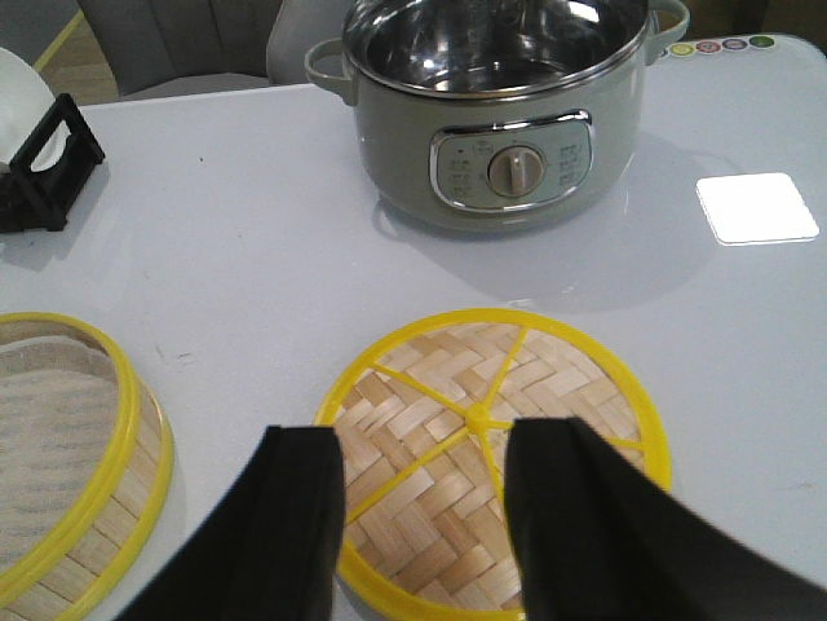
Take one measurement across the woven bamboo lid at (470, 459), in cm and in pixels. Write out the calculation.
True size ≈ 22.0 cm
Edge pixels: (343, 576), (597, 344)
Apparent size = √((597 - 343)² + (576 - 344)²) = 344 px
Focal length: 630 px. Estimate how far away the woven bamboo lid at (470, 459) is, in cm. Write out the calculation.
Distance from the camera = focal length · true size / apparent size = 630 · 22.0 / 344 = 40.3 cm
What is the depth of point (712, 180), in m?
0.567
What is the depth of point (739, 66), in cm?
68.3
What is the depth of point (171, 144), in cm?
70.9
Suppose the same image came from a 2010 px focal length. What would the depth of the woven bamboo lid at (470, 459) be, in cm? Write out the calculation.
Distance from the camera = focal length · true size / apparent size = 2010 · 22.0 / 344 = 128.5 cm
